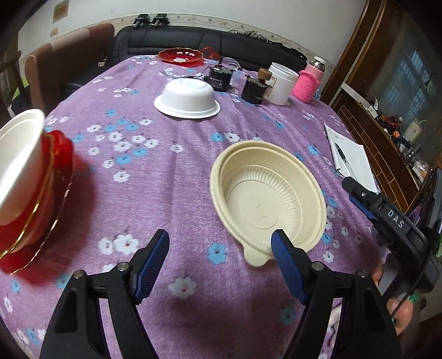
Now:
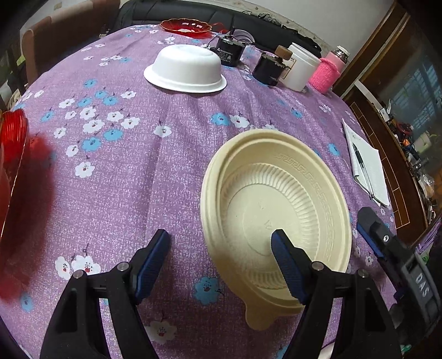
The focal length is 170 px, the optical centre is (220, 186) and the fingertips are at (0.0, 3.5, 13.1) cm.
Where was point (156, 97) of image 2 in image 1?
[167, 124]
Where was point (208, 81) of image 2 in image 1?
[205, 108]
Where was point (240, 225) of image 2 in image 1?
[239, 208]
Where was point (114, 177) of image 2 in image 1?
[146, 180]
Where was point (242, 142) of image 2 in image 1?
[232, 150]
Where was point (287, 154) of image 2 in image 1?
[268, 156]
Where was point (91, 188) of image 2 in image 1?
[129, 189]
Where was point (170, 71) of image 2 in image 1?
[176, 102]
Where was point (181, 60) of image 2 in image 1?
[184, 93]
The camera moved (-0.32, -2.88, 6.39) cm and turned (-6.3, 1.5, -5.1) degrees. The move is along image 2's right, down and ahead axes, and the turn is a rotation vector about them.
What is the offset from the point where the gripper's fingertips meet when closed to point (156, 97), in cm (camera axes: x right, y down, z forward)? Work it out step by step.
In image 1: (167, 124)
Lens distortion: too large to triangulate
Depth by eye ≈ 18.2 cm
Right of the camera ≈ -8.1 cm
Down from the camera ≈ -11.1 cm
From the fingertips = (right, down, depth) - fingertips = (-8.1, -11.1, 18.2) - (0.0, 3.5, 13.1) = (-8.1, -14.6, 5.1) cm
Would closing now pinch that exact spot? no
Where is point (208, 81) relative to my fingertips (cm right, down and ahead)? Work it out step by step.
In image 1: (205, 108)
Lens distortion: too large to triangulate
Depth by eye ≈ 20.1 cm
Right of the camera ≈ -1.7 cm
Down from the camera ≈ -14.5 cm
From the fingertips = (right, down, depth) - fingertips = (-1.7, -14.5, 20.1) - (0.0, 3.5, 13.1) = (-1.7, -18.0, 7.0) cm
Would closing now pinch that exact spot? no
